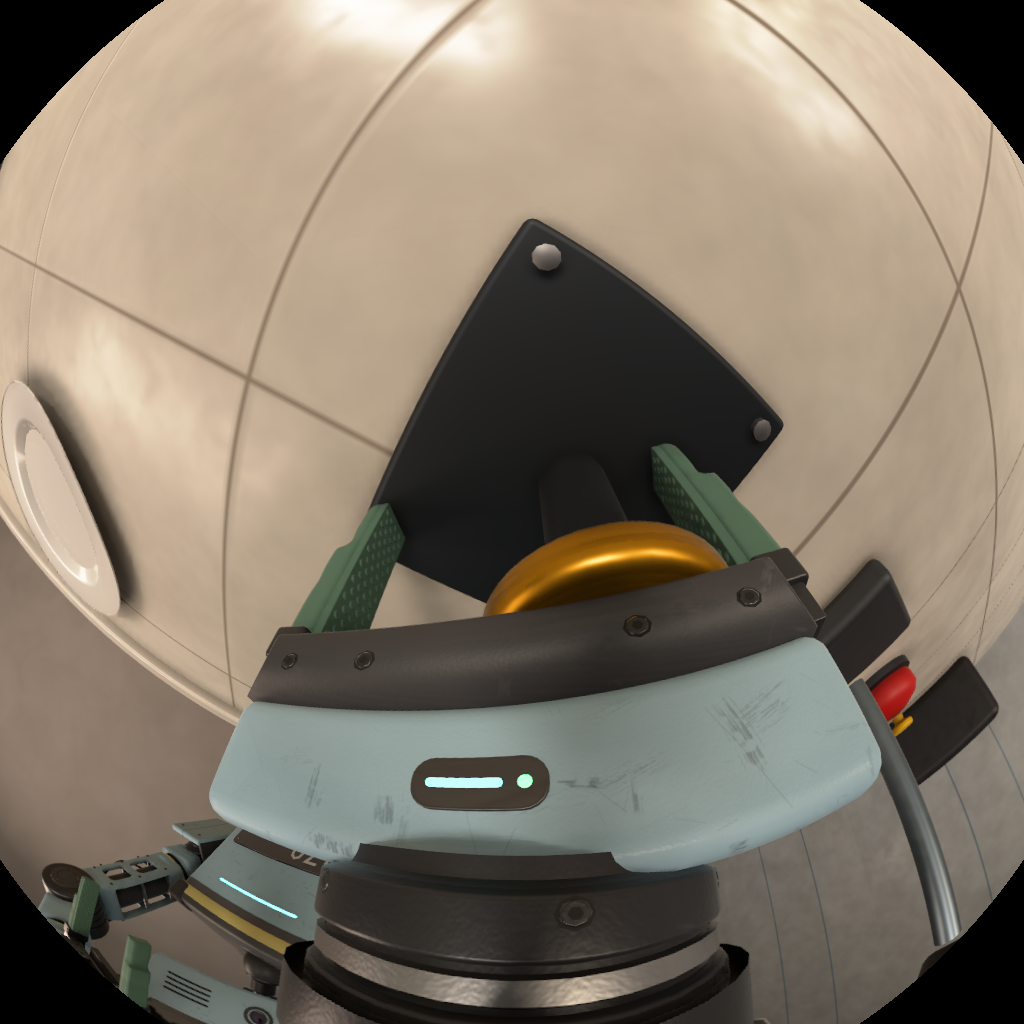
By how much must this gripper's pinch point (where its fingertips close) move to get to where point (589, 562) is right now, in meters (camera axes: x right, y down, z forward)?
(0.010, 0.016, -0.090)

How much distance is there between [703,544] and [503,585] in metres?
0.040

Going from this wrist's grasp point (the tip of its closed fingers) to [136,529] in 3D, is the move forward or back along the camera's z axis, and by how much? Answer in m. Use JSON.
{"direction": "forward", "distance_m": 0.026}

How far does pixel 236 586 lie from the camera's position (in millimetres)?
199

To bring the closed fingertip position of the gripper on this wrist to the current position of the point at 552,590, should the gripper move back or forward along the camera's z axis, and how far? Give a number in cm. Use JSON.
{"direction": "back", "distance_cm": 8.8}

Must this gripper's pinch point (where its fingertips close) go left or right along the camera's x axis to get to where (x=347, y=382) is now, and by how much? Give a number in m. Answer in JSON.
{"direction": "left", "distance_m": 0.071}

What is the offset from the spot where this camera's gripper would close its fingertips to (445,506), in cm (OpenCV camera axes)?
(-3.2, 0.5, 0.5)

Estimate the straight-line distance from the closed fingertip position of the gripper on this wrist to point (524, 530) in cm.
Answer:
1.8

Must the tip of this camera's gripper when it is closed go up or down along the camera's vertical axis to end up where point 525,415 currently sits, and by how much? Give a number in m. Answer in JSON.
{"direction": "up", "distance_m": 0.029}

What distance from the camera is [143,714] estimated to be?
115.5 cm

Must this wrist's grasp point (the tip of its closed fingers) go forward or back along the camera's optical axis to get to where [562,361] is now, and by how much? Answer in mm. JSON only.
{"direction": "back", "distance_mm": 27}

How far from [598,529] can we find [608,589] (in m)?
0.011

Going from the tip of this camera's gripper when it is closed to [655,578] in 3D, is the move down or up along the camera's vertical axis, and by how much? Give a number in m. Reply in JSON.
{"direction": "down", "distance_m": 0.019}

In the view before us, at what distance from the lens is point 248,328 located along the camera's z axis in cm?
12.1

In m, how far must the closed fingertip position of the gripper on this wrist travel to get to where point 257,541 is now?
0.154

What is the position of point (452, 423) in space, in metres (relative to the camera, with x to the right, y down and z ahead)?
(-0.023, -0.034, 0.138)

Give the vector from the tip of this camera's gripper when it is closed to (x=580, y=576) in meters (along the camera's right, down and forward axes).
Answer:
(0.008, 0.018, -0.090)

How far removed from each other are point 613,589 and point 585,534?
0.037 feet

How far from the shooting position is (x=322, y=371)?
13.4 centimetres

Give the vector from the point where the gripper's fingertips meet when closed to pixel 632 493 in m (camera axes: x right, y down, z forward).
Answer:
(0.048, -0.001, 0.000)
